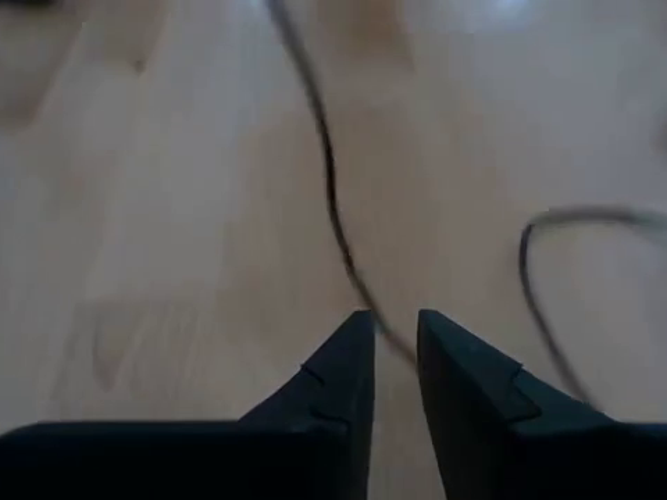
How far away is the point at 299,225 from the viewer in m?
0.158

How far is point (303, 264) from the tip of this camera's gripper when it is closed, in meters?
0.049

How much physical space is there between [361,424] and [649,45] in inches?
10.23

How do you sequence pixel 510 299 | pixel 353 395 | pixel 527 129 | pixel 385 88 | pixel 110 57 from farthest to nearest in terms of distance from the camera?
pixel 110 57 > pixel 385 88 > pixel 527 129 > pixel 510 299 > pixel 353 395

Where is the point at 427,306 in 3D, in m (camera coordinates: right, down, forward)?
(0.029, 0.017, 0.138)

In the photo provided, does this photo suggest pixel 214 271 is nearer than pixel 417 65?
Yes

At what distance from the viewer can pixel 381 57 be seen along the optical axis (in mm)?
222

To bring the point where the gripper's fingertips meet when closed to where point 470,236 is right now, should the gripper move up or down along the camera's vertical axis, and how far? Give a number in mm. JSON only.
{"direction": "up", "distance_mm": 24}

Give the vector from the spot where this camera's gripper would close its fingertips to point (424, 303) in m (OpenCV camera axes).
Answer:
(0.013, -0.003, 0.030)

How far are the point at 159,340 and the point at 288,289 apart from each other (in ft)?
0.133

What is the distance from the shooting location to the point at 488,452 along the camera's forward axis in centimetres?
6.3

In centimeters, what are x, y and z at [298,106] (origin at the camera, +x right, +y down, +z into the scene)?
(-1.5, -6.3, 20.0)

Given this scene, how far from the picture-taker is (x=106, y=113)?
200mm

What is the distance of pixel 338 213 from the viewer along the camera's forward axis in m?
0.161

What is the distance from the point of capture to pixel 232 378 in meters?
0.126

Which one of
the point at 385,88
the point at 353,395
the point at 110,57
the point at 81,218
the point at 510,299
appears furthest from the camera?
the point at 110,57

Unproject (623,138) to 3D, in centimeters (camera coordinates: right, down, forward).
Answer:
(12.0, -4.6, 18.2)

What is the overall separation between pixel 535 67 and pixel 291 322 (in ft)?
0.573

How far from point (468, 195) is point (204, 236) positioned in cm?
9.5

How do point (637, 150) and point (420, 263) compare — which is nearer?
point (420, 263)

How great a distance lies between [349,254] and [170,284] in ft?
0.191

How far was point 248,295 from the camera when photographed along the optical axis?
0.466 ft

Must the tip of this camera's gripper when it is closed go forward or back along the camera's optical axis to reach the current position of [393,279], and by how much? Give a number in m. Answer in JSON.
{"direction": "forward", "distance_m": 0.035}

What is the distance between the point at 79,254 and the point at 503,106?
0.178 meters

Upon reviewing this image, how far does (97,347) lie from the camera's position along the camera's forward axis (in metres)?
0.133

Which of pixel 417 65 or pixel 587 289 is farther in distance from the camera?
pixel 417 65

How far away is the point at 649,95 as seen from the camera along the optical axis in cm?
19.9
